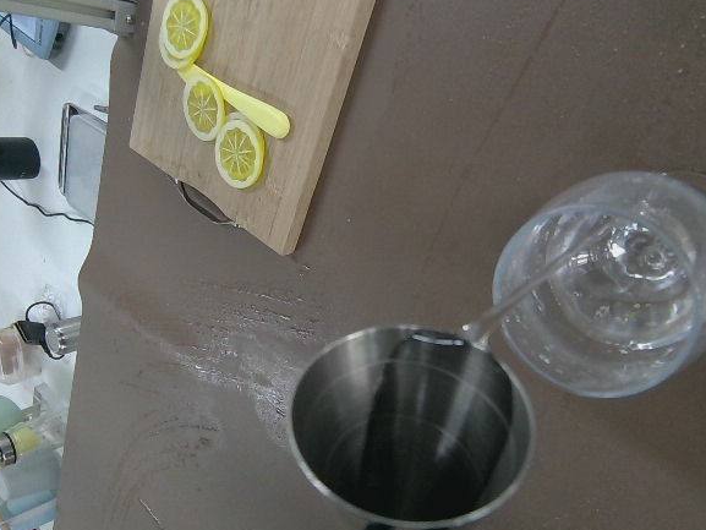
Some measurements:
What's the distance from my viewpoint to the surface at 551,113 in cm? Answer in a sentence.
The surface at 551,113 has a depth from the camera of 36.2 centimeters.
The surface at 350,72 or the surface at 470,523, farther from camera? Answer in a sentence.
Comparing how far the surface at 350,72 and the surface at 470,523 are from the camera, the farther is the surface at 350,72.
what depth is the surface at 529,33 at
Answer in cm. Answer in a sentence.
In this image, the depth of the surface at 529,33 is roughly 36.3 centimeters.
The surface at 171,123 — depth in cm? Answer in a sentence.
The z-distance from the camera to the surface at 171,123 is 55.7 centimeters.
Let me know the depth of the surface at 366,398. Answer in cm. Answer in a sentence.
The z-distance from the camera to the surface at 366,398 is 17.2 centimeters.
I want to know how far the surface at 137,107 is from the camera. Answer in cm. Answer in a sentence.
Measured from the camera, the surface at 137,107 is 58.6 centimeters away.
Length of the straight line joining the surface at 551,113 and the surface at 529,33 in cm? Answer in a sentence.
In the real scene, the surface at 551,113 and the surface at 529,33 are separated by 5.2 centimeters, point to point.
